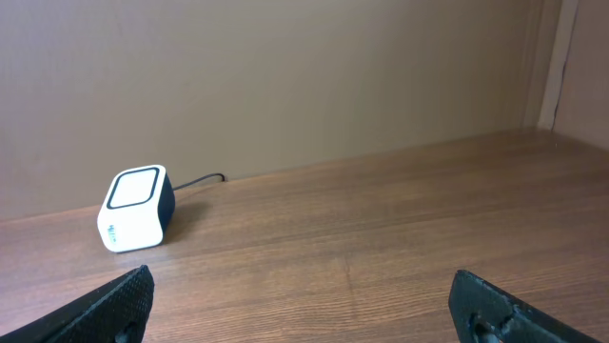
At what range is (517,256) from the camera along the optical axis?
0.33m

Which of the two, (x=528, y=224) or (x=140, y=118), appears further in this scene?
(x=140, y=118)

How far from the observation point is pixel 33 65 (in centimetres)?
51.8

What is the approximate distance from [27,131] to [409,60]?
715 mm

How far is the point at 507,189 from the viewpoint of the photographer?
448 millimetres

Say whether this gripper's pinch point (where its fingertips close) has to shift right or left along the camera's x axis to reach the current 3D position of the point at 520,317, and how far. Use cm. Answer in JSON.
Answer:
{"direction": "right", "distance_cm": 4.7}

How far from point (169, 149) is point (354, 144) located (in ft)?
1.19

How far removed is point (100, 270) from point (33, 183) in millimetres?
325

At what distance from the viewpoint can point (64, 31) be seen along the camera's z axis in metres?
0.50

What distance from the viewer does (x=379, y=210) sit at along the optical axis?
45.3cm

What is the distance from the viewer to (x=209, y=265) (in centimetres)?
39.9

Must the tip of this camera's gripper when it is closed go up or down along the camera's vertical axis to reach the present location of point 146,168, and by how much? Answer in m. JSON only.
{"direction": "up", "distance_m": 0.038}

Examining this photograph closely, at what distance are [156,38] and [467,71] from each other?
0.56m

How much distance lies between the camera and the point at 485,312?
0.08 m

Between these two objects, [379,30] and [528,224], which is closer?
[528,224]

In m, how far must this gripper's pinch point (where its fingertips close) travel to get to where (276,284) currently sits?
0.27

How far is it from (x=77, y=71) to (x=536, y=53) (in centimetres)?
83.1

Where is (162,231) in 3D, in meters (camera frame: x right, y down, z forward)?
(-0.209, 0.091, 0.461)

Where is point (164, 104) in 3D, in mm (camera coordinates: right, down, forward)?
(-251, -120, 562)

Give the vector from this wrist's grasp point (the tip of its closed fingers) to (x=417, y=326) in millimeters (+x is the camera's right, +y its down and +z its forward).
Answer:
(104, 105, 181)

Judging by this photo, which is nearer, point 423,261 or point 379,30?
point 423,261

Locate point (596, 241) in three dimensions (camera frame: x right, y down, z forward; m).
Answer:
(0.321, 0.078, 0.334)

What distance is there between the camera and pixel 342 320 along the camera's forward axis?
0.964 ft

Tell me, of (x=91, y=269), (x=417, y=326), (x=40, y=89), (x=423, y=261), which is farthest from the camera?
(x=40, y=89)

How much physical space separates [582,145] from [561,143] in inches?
1.10

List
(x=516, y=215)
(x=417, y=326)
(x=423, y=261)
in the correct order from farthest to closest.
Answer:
(x=516, y=215), (x=423, y=261), (x=417, y=326)

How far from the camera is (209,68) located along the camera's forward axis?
542mm
